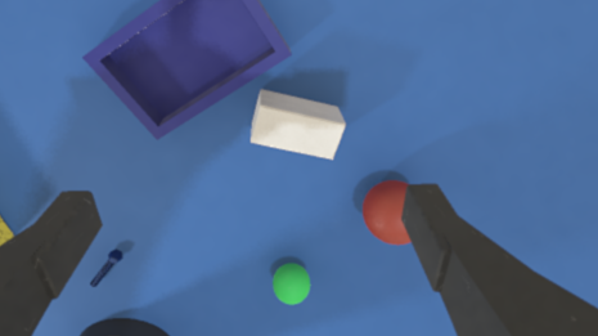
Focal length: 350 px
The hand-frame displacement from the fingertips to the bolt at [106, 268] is 0.125 metres to the left, 0.153 metres down and 0.109 metres forward.
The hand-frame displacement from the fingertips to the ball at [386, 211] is 0.077 metres to the right, 0.081 metres down and 0.090 metres forward.
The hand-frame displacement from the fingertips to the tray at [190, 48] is 0.043 metres to the left, 0.016 metres up and 0.120 metres forward.
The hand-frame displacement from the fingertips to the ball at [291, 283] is 0.018 metres to the right, 0.156 metres down and 0.096 metres forward.
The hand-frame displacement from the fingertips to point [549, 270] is 0.242 metres to the right, 0.180 metres down and 0.127 metres forward.
